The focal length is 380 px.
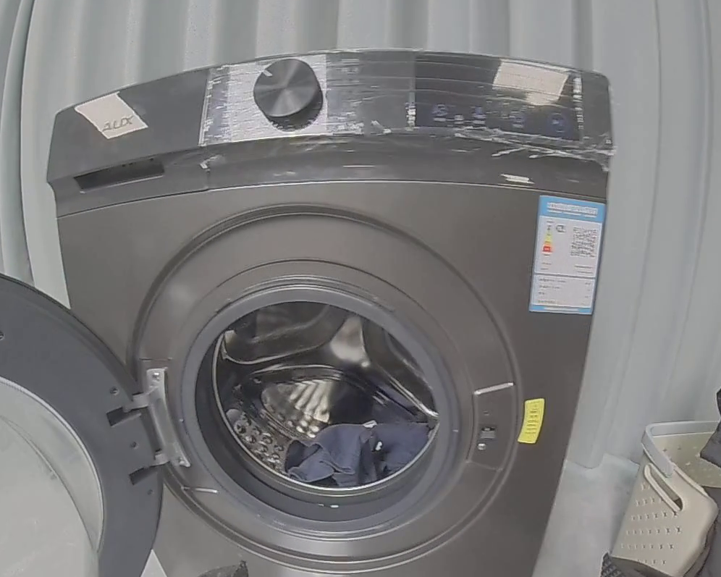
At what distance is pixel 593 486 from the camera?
83.7 centimetres

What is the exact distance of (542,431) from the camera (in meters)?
0.354

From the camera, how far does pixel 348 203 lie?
343mm

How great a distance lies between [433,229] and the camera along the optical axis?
337 millimetres

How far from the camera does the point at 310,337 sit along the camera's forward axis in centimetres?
68.3

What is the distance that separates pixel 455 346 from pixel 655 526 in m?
0.527

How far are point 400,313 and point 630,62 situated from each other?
3.131 feet

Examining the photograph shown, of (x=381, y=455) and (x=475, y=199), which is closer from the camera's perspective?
(x=475, y=199)

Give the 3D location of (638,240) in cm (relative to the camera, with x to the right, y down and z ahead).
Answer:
(67.7, -15.2, 79.4)

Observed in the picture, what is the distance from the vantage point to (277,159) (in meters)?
0.342

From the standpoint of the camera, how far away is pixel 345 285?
1.193ft

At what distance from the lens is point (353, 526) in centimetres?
40.7

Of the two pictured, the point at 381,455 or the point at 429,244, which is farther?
the point at 381,455

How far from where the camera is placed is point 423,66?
1.042 feet

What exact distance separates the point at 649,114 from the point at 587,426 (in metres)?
0.861

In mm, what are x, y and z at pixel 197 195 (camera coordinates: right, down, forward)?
(-155, -93, 358)

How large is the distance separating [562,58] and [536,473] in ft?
2.920

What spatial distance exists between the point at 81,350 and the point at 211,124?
245 mm

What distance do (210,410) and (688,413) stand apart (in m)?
1.305

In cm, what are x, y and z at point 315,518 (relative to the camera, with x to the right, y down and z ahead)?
(-6.5, 28.9, 42.2)

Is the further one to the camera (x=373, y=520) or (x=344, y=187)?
(x=373, y=520)

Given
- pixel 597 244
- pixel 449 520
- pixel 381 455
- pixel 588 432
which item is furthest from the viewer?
pixel 588 432

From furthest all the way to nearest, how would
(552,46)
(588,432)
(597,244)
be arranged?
(588,432) → (552,46) → (597,244)
